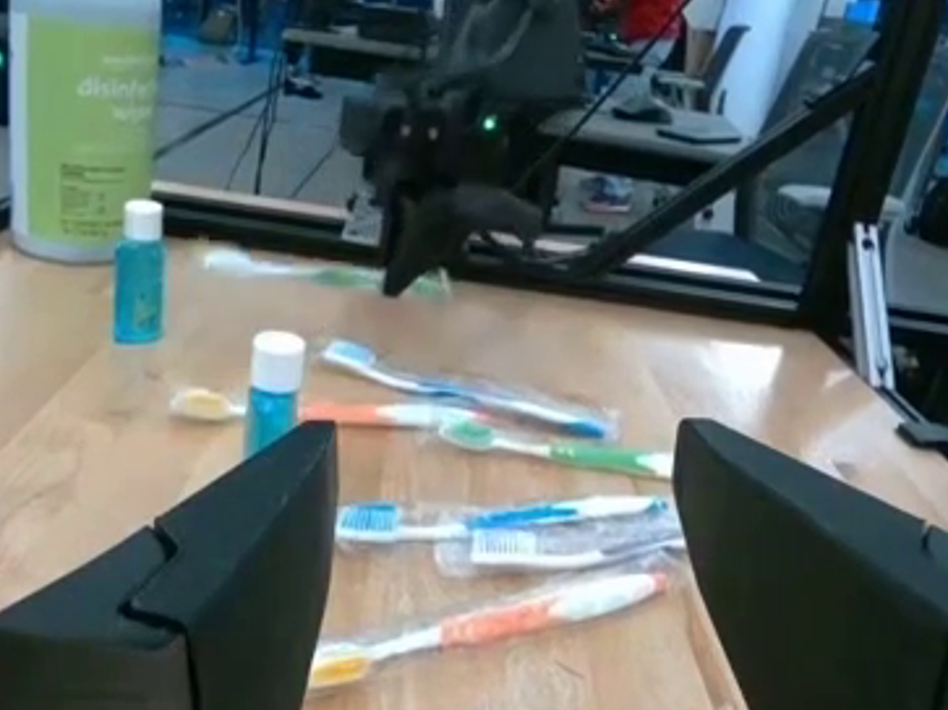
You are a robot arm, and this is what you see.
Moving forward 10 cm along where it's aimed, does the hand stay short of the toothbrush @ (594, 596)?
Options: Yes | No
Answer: Yes
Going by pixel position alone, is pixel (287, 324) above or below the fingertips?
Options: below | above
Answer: above
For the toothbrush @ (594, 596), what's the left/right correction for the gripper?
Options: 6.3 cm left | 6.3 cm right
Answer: 6.3 cm right
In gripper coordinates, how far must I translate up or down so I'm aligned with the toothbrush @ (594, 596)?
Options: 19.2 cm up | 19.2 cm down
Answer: 19.2 cm down
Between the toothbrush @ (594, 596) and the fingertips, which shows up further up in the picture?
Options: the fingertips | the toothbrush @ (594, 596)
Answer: the fingertips
